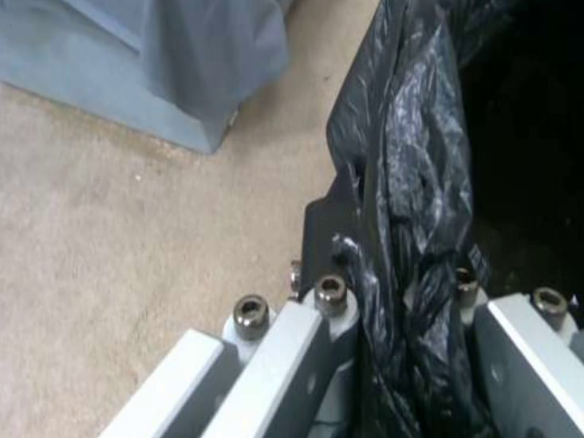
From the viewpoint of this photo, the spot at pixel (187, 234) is 52.3cm away.
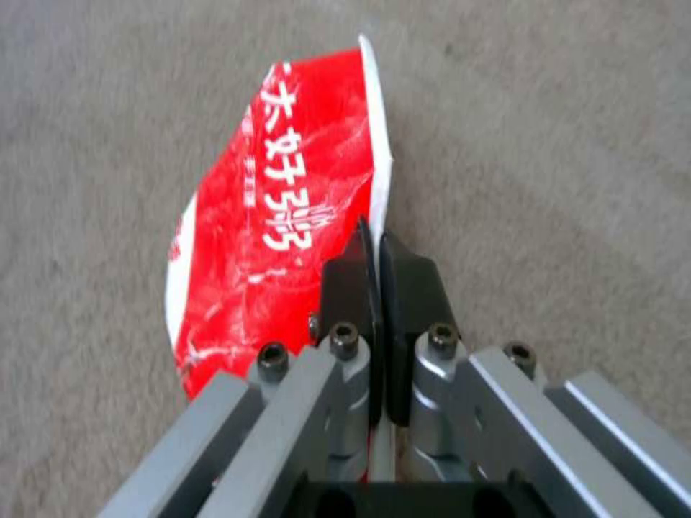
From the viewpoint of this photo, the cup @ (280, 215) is 15.1cm away.
